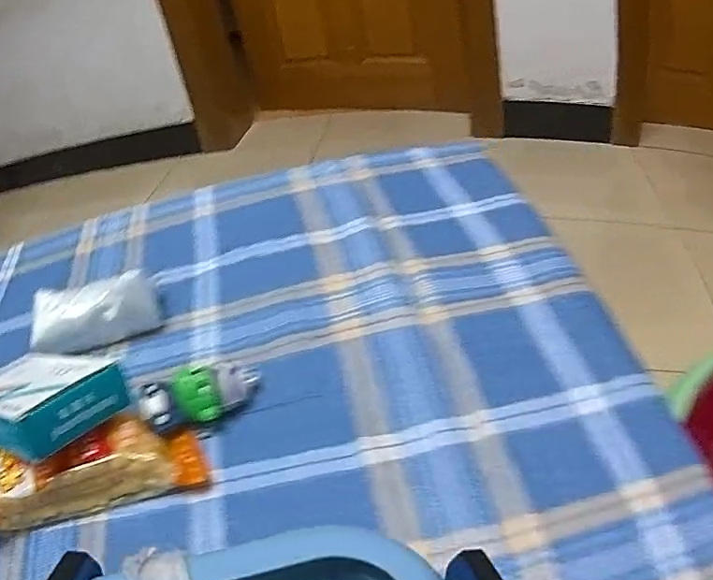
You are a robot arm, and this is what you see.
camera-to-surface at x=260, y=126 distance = 2032mm
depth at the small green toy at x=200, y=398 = 215mm
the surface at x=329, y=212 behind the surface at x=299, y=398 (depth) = 117mm
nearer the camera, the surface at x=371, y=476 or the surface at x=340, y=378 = The surface at x=371, y=476
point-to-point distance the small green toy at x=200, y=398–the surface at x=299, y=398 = 40mm
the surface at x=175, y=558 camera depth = 95mm
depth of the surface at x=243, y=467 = 205mm
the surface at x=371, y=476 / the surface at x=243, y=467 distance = 49mm
